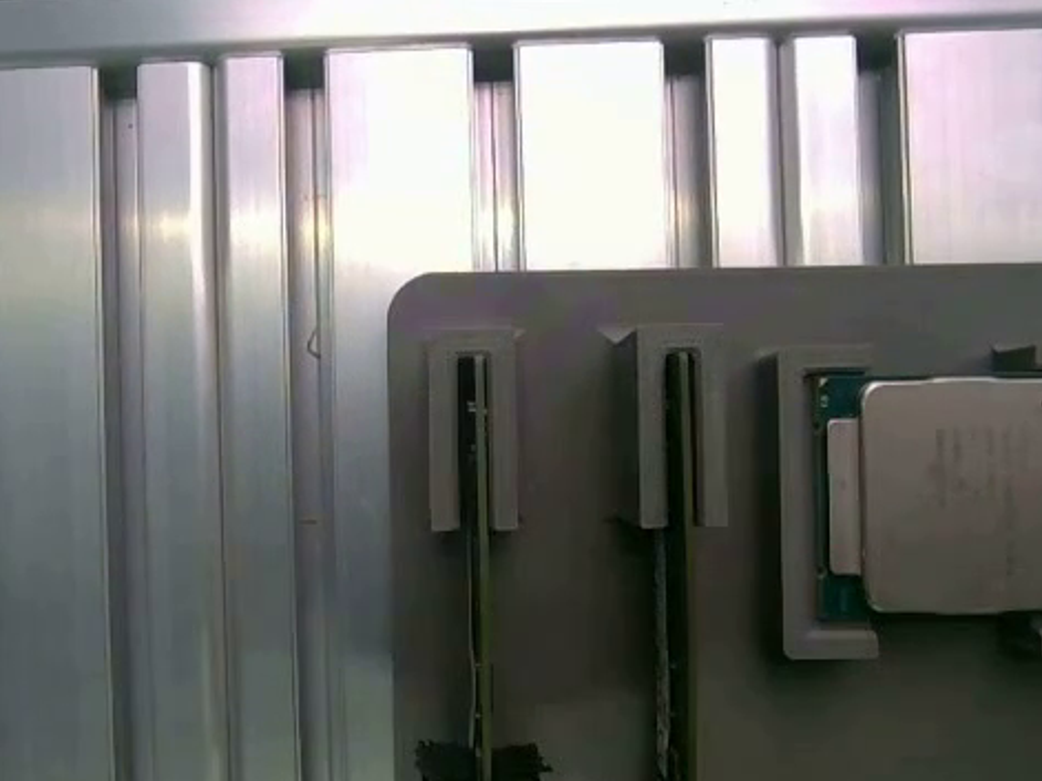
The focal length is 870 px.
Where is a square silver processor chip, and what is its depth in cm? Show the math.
Position in the image: (967, 536)
Edges: (966, 379), (966, 613)
Span in the image = 613 - 379 = 234 px
Physical span ~ 4.2 cm
Depth = focal length * physical span / span in the image = 870 * 4.2 / 234 = 15.6 cm
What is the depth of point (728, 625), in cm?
16.9
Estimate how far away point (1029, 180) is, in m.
0.176
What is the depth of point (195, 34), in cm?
18.3
